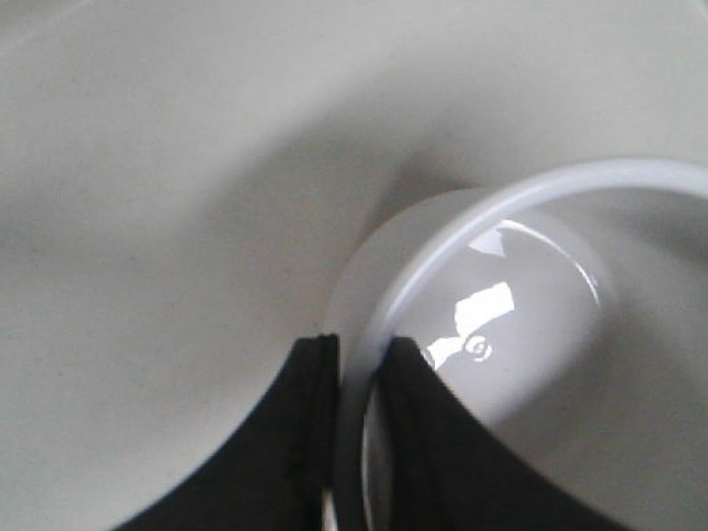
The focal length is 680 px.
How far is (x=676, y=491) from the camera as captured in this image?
0.16 metres

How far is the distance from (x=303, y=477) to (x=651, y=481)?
11.9 cm

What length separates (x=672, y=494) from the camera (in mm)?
160

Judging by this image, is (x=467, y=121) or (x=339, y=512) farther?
(x=467, y=121)

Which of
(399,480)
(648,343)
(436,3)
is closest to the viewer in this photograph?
(399,480)

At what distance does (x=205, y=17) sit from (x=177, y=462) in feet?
0.40

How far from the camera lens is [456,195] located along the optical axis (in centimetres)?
20.1

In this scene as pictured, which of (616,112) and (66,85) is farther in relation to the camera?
(616,112)

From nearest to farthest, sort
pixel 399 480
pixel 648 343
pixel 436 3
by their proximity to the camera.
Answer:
pixel 399 480 < pixel 648 343 < pixel 436 3

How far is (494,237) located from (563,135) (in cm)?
5.2

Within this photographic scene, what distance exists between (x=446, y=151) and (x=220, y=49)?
0.07 metres

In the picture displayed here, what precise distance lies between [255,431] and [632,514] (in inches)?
4.52

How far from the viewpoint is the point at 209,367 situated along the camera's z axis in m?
0.19

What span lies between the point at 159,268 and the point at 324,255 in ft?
0.15

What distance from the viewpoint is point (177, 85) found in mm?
186

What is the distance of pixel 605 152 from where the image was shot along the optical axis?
0.21 meters

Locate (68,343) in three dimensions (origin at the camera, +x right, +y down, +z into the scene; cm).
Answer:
(-7.5, 2.0, 18.2)

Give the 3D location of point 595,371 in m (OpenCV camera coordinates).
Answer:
(0.065, 0.028, 0.187)

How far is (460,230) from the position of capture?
0.10m

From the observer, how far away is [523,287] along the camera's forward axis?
7.31 inches

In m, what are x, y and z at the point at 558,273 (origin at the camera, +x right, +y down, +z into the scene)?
(0.055, 0.002, 0.185)

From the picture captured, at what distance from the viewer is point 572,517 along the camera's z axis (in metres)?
0.07

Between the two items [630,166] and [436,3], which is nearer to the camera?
[630,166]
